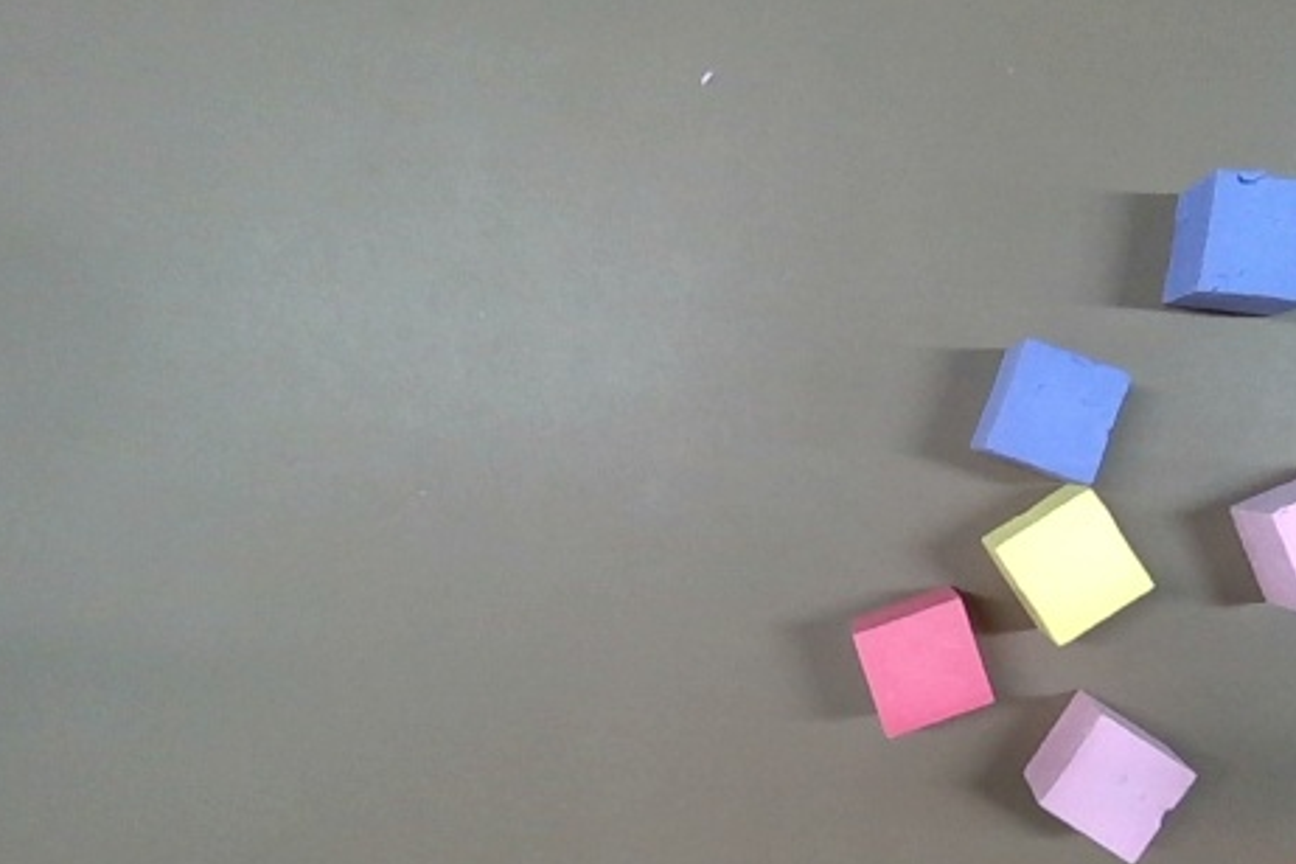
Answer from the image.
Q: Which side of the frame should the arm head for if it wants to avoid the yellow block at 1061,556: right or left?
[A] left
[B] right
A: [A] left
Q: Cutting the print down the middle and keeping only the left piece, would you still have most of the pink block at 1101,770?
[A] no
[B] yes
A: [A] no
Q: With a dark bar growing down from the image's top, would the yellow block at 1061,556 stay uncovered longer than the pink block at 1101,770?
[A] no
[B] yes
A: [A] no
